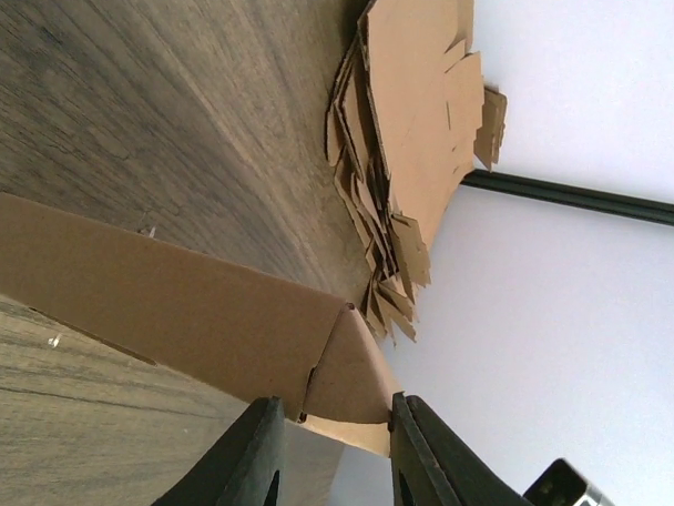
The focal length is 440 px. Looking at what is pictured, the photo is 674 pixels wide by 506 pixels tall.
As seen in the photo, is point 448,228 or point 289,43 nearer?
point 289,43

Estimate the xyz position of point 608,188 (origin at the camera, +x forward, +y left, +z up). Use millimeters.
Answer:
(810, -507, 121)

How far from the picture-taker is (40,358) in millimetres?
177

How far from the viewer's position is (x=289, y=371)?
97mm

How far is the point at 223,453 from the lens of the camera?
0.219 feet

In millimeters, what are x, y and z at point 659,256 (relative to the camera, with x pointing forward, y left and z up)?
(780, -583, -7)

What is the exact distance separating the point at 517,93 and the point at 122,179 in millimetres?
658

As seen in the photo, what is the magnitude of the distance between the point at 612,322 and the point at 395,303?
1.379 ft

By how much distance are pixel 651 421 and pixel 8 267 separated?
0.859 metres

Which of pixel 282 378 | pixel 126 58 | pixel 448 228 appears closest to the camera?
pixel 282 378

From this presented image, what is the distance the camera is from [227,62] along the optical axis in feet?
0.781

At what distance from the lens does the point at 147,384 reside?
0.241 m

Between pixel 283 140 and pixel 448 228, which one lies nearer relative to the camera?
pixel 283 140

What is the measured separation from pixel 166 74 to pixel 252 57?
6.9 centimetres

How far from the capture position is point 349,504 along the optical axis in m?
0.735

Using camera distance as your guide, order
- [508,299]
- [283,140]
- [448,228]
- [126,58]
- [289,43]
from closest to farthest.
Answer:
[126,58] → [289,43] → [283,140] → [508,299] → [448,228]

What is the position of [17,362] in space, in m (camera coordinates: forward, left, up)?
(0.168, 0.126, -0.043)

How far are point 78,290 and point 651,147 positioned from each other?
81.8 centimetres

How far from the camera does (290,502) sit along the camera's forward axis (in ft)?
1.745

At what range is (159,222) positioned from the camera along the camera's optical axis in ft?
0.724

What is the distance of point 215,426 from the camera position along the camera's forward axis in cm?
32.0

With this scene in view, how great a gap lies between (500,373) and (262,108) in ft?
2.188

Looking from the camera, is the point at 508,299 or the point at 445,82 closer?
the point at 445,82
